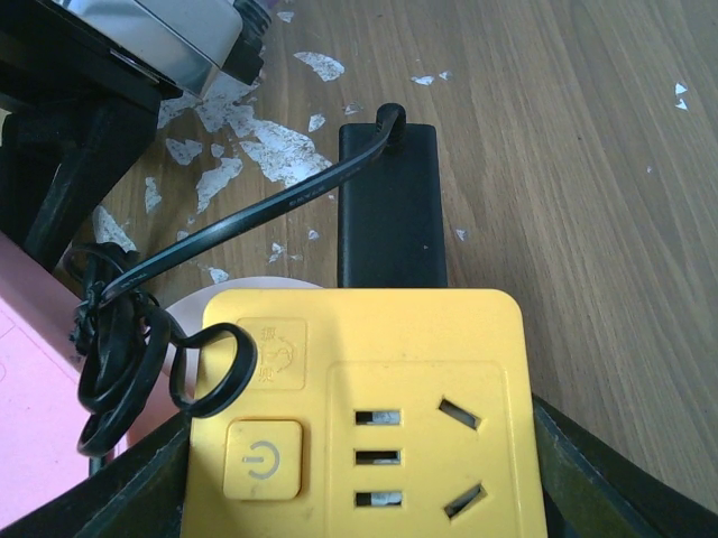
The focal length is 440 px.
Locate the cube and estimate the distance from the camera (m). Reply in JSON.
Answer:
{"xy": [370, 415], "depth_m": 0.075}

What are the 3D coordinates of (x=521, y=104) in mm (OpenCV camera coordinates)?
(77, -80, 209)

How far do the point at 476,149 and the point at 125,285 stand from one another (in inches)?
6.47

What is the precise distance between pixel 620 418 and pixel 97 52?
218 millimetres

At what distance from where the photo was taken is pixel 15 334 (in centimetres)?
10.6

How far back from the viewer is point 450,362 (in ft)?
0.250

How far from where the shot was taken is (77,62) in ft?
0.441

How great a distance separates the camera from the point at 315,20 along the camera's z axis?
0.753 feet

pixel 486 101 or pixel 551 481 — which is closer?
pixel 551 481

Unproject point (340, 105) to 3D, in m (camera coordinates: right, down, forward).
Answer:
(-0.010, -0.079, 0.209)

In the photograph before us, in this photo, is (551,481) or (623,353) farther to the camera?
(623,353)

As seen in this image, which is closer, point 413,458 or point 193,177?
point 413,458

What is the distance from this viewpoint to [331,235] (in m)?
0.184

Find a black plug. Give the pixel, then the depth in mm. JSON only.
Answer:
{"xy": [390, 206], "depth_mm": 104}

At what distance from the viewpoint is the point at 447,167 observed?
19.7 cm

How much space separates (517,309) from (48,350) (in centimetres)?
10.7

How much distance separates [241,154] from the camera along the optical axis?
0.655 ft

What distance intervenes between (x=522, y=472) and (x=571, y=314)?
116 millimetres

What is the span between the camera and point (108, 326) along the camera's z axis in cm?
7.7
